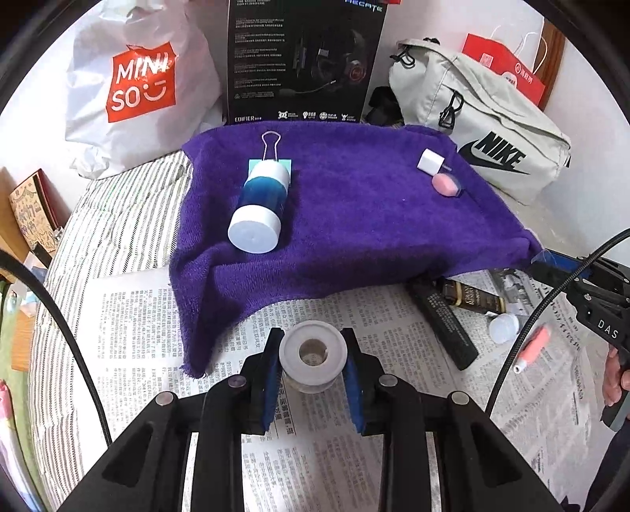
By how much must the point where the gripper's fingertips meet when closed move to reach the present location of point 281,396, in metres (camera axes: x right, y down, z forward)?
(-0.017, 0.037, -0.003)

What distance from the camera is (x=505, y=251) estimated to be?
6.94 inches

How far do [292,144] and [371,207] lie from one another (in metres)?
0.124

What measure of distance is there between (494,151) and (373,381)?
0.393 metres

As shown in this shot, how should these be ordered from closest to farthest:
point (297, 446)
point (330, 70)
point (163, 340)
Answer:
point (297, 446)
point (163, 340)
point (330, 70)

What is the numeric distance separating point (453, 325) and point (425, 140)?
0.273m

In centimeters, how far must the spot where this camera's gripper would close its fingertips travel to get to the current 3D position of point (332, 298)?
4.3

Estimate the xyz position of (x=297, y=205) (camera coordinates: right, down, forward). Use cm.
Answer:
(-1.2, -5.9, 20.6)

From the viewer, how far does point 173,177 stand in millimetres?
231

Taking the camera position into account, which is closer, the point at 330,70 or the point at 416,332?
the point at 416,332

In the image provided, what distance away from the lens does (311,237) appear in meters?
0.187

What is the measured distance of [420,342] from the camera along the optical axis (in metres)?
0.154

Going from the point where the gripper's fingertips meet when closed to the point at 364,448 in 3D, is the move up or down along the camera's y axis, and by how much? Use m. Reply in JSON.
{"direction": "down", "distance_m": 0.067}

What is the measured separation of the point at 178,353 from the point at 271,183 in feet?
0.448

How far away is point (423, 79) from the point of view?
0.809 feet

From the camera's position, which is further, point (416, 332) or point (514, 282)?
point (514, 282)

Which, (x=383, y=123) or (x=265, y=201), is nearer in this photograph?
(x=265, y=201)

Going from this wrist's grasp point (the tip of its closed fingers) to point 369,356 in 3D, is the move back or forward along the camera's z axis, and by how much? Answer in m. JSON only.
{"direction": "back", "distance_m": 0.035}

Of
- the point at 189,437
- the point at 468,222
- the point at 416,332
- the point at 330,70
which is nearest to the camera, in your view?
the point at 189,437

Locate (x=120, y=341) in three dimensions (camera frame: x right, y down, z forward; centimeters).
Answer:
(-13.3, 4.8, 12.5)

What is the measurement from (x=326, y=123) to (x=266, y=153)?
0.272ft

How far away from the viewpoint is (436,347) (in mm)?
152

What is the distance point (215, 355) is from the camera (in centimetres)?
13.5

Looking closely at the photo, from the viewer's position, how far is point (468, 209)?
0.806 ft

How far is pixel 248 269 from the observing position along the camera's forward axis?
5.06 inches

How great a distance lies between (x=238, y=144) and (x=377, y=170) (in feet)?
0.536

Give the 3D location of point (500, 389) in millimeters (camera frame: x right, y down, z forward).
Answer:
(151, 93, 132)
